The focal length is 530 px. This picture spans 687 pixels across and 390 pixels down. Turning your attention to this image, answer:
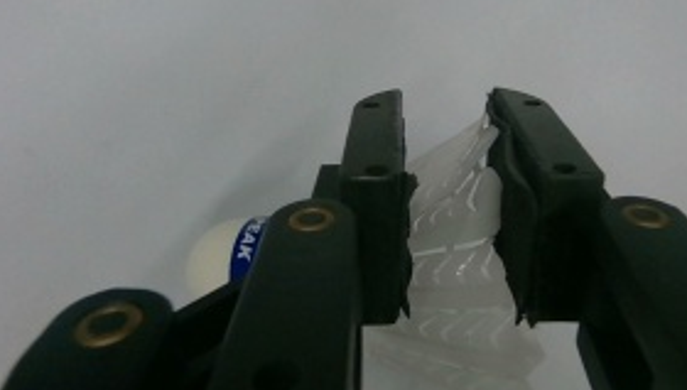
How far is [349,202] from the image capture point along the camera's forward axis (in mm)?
83

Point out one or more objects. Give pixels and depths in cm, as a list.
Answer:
- skirt [455,231]: 10.0 cm
- cork [212,258]: 11.3 cm

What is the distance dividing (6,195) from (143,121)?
3.8cm

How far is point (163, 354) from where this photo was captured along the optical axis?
0.06m

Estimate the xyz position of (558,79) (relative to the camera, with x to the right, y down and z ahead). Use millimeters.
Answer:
(64, -34, 149)

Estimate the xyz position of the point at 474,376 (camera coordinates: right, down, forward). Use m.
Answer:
(0.031, 0.043, 0.125)

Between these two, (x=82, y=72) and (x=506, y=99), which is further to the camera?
(x=82, y=72)

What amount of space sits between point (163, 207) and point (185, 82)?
0.115 feet

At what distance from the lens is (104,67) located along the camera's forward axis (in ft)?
0.50

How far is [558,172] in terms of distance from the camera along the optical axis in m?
0.08

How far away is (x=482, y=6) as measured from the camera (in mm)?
154

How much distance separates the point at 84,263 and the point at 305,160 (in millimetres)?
61

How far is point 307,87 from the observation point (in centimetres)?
15.1

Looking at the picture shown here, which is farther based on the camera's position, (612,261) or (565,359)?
(565,359)

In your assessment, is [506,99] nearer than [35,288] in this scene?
Yes

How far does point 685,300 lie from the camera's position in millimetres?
58

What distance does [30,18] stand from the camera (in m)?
0.16

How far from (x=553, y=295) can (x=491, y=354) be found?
1.57 inches
